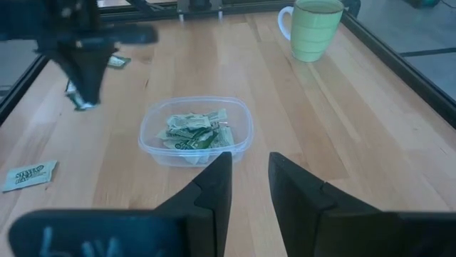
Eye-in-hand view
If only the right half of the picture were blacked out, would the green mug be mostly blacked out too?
yes
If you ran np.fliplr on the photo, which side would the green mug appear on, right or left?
left
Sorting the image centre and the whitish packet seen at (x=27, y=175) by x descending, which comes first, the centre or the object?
the centre
